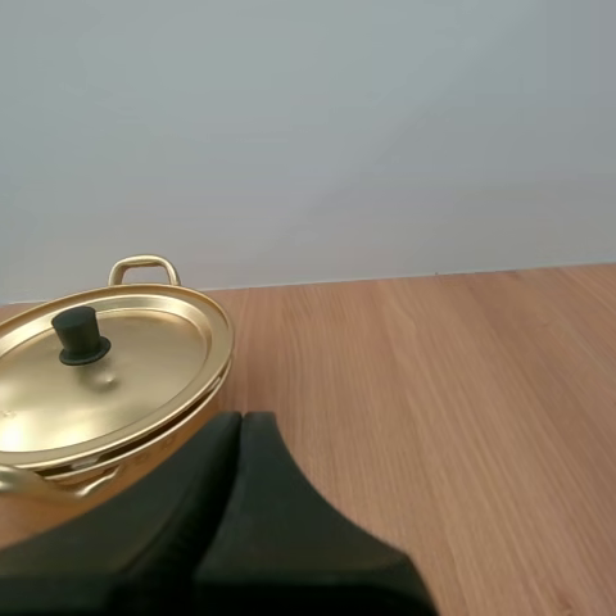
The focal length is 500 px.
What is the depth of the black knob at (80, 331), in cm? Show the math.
Real span ≈ 3.1 cm
Endpoints: (75, 307), (87, 363)
Apparent span = sqrt((87 - 75)^2 + (363 - 307)^2) = 57 px
Distance = focal length * real span / apparent span = 500 * 3.1 / 57 = 27.2 cm
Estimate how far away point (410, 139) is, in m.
0.43
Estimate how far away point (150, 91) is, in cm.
40.7
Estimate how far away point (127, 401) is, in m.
0.24
